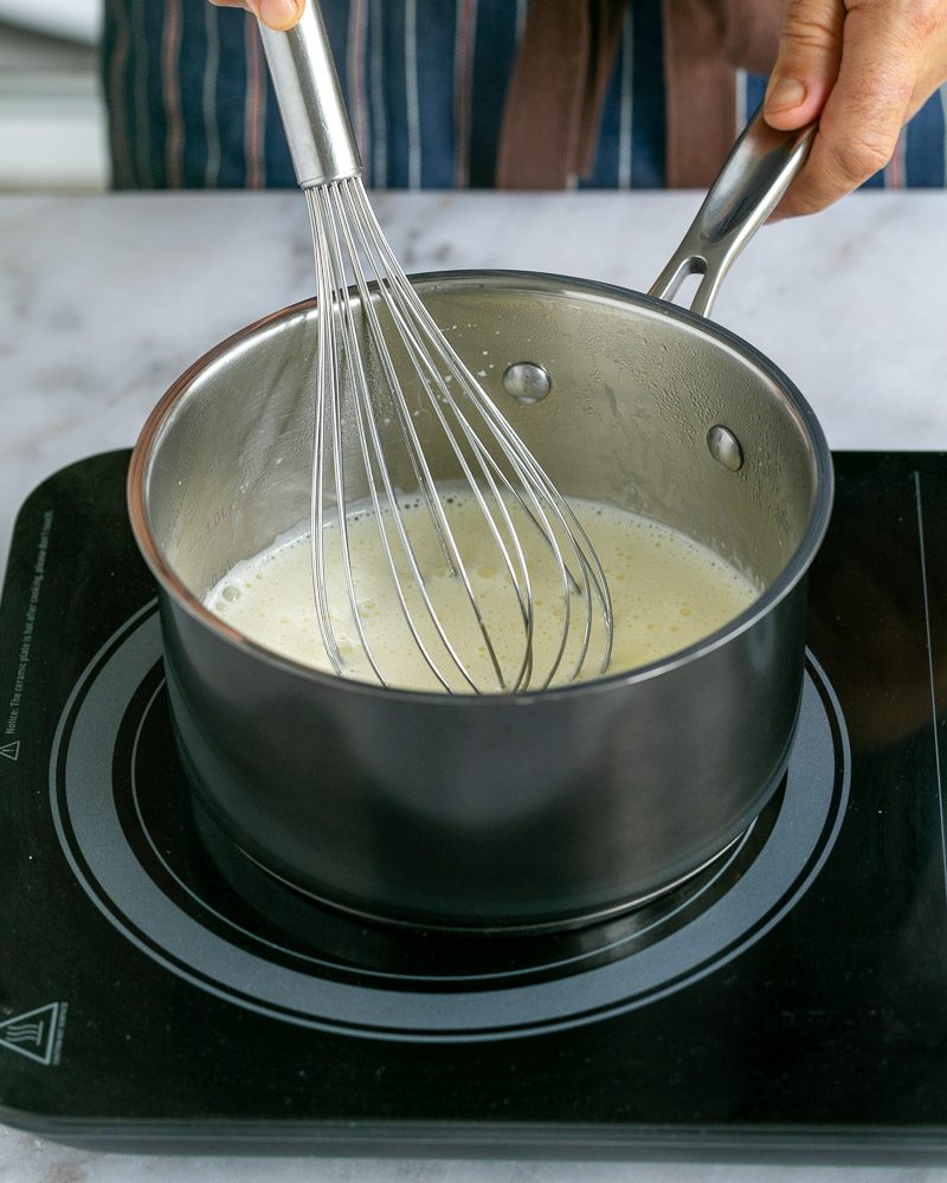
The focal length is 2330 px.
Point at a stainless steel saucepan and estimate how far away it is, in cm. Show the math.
Position in the image: (520, 752)
Endpoints: (259, 865), (804, 137)
Size in pixels = sqrt((804 - 259)^2 + (865 - 137)^2) = 909 px
Real size ≈ 23.7 cm
Distance = focal length * real size / size in pixels = 2330 * 23.7 / 909 = 60.7 cm
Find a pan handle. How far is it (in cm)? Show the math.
Position in the image: (734, 208)
Endpoints: (672, 298), (812, 123)
Size in pixels = sqrt((812 - 672)^2 + (298 - 123)^2) = 224 px
Real size ≈ 6.6 cm
Distance = focal length * real size / size in pixels = 2330 * 6.6 / 224 = 68.7 cm
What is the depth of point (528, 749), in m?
0.56
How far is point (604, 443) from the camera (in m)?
0.75
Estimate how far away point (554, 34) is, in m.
0.96
